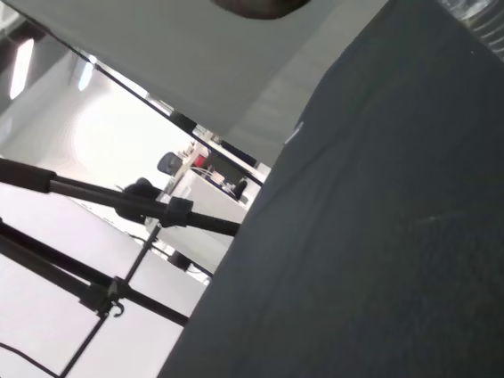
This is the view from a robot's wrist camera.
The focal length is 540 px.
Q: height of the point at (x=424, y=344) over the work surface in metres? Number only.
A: 0.000
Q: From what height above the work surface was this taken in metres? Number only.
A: 0.106
